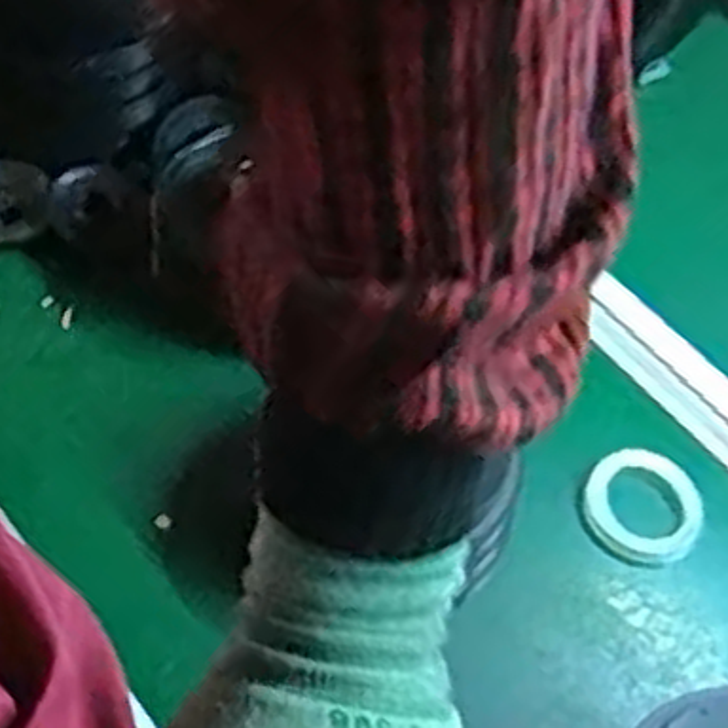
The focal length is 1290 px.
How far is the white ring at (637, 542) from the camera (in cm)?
63.7
